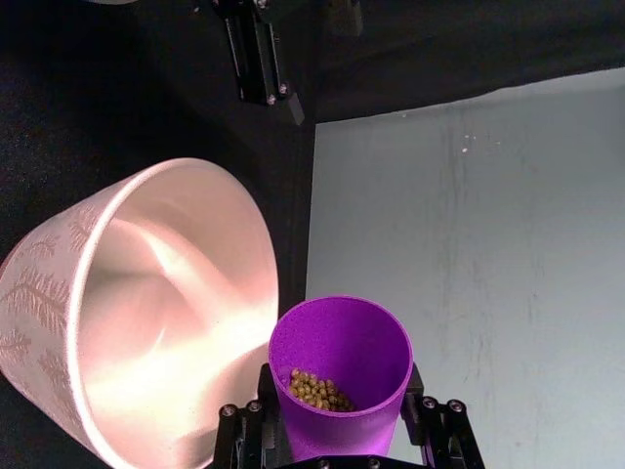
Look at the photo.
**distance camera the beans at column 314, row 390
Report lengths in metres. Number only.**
0.16

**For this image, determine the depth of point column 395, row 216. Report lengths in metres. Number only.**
0.74

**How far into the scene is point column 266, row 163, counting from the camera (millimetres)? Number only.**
383

